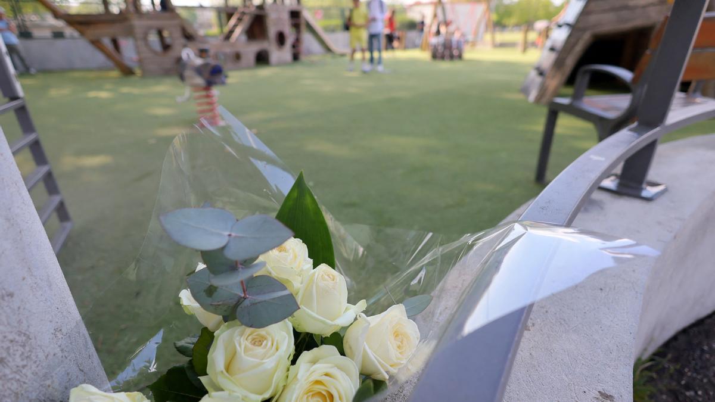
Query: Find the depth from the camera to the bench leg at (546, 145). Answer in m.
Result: 2.924 metres.
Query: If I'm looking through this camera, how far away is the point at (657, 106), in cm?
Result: 183.7 centimetres.
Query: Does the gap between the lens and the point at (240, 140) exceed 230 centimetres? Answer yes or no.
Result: No.
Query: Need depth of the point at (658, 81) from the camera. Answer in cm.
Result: 182.5 centimetres.
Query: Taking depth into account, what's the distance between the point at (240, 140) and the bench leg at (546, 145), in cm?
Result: 234.2 centimetres.
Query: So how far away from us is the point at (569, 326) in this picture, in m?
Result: 1.187 metres.
